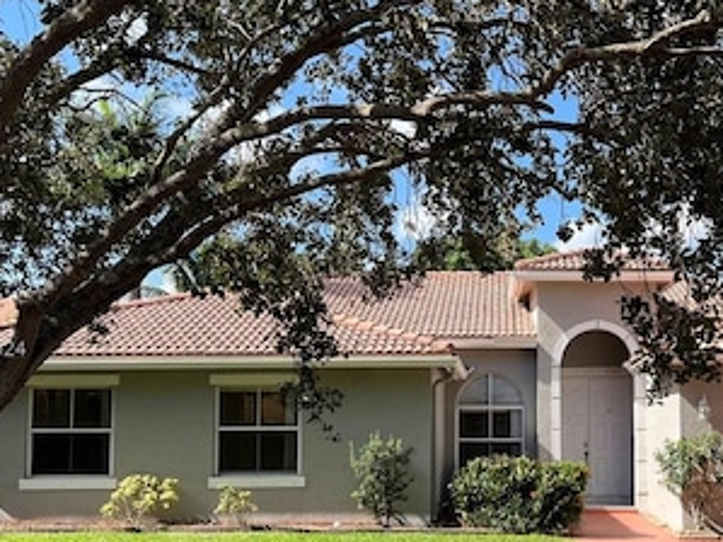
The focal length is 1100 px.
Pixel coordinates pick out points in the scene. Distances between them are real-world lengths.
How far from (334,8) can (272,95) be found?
1.18m

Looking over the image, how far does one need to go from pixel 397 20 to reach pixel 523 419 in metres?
13.5

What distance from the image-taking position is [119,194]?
9585mm

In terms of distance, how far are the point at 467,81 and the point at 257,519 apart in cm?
1108

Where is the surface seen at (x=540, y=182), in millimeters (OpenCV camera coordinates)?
(1423, -699, 8670)

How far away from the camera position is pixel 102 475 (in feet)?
61.8

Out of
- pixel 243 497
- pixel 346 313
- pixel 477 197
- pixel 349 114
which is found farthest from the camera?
pixel 346 313

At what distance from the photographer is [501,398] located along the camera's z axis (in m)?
21.3

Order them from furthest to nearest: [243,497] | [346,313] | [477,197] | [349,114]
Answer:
[346,313]
[243,497]
[477,197]
[349,114]

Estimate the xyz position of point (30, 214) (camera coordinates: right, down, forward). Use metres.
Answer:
(-2.97, -0.49, 10.43)

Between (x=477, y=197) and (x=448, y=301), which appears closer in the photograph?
(x=477, y=197)

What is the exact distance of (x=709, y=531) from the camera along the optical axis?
16292 millimetres

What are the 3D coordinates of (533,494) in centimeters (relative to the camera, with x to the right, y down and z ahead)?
(270, 352, 1690)

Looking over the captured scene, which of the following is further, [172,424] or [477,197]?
[172,424]

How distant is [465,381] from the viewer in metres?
21.3

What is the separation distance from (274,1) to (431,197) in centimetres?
204

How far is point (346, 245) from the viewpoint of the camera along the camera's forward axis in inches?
418

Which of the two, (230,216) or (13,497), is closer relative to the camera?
(230,216)

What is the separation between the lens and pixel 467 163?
8.57m

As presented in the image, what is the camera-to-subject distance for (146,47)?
968 centimetres

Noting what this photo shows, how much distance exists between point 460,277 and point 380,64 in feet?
57.7

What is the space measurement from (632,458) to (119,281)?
15.7m

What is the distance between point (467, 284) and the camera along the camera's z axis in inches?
1039
